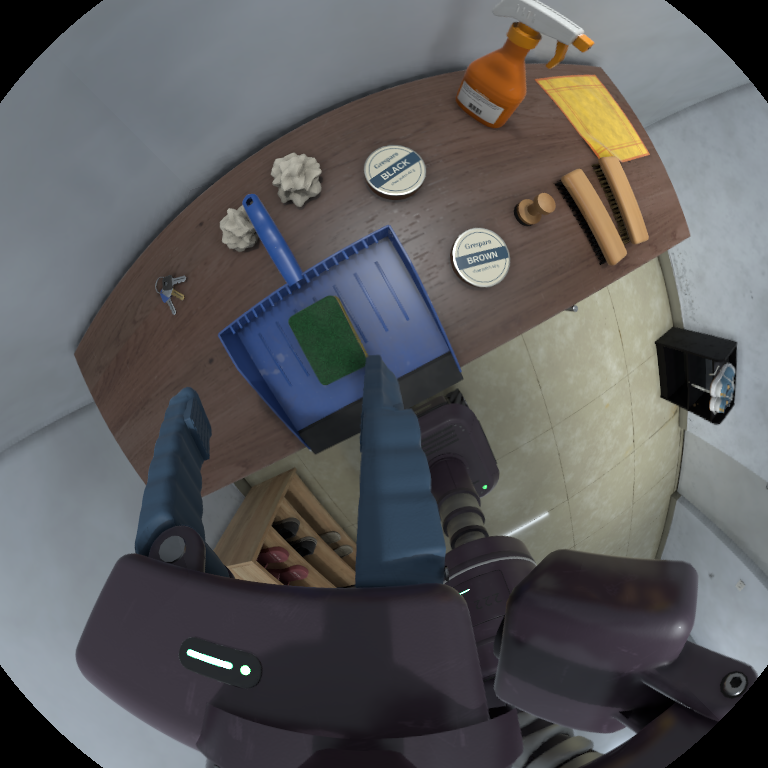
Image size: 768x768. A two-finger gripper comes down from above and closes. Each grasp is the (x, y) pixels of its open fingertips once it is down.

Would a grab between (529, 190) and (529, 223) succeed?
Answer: Yes

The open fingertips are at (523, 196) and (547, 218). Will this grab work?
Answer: Yes

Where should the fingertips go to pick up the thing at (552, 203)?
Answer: [[525, 192], [545, 224]]

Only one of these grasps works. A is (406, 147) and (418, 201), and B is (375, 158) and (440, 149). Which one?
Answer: A

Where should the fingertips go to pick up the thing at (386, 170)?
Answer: [[359, 173], [429, 179]]

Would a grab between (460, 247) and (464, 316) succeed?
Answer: No

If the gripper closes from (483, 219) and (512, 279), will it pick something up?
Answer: No

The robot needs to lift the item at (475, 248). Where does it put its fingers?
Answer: [[462, 228], [492, 290]]

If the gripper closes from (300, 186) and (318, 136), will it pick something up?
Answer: No

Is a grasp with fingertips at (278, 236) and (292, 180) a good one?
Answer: No

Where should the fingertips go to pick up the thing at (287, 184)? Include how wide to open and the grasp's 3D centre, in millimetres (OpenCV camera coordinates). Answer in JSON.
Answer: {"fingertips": [[293, 208], [300, 150]], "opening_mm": 87, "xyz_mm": [-111, -261, 287]}

